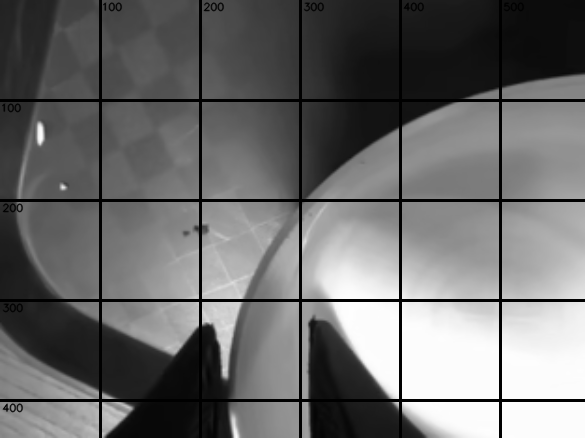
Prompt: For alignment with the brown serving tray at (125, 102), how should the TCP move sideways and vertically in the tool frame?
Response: 0.037 meters to the left / 0.037 meters up

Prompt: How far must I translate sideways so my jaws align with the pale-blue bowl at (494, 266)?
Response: 0.057 meters to the right

